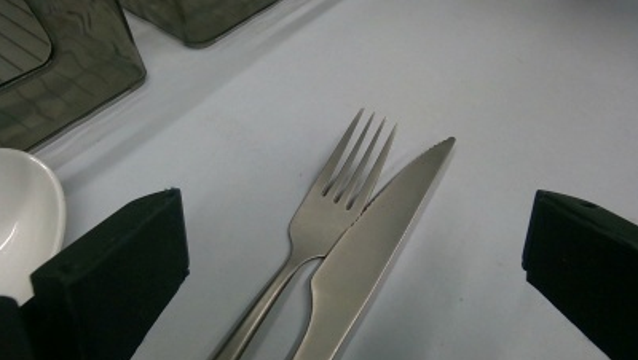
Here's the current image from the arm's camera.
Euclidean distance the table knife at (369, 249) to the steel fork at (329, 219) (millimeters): 20
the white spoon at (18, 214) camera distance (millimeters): 123
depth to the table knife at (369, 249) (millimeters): 131
